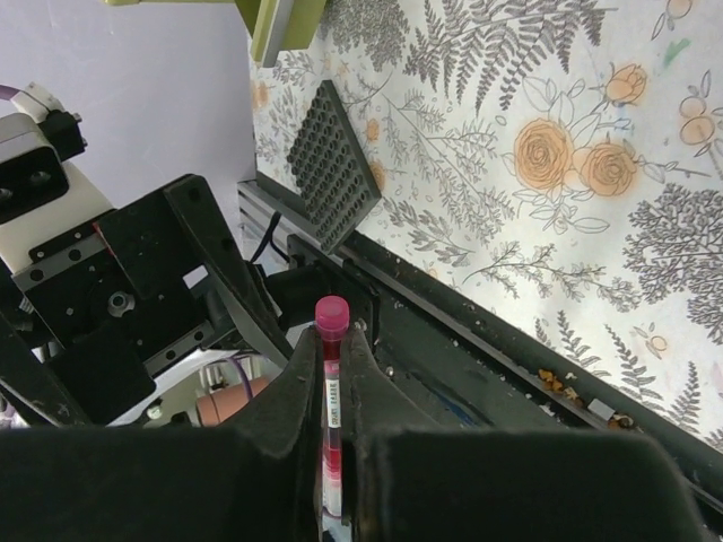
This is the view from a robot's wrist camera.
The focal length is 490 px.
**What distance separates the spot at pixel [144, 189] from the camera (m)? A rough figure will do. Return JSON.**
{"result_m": 0.70}

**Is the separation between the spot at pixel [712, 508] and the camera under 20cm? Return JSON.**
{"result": false}

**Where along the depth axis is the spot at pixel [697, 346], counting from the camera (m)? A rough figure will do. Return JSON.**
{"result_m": 0.23}

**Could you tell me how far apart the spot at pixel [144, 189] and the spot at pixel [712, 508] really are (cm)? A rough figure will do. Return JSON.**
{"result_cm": 71}

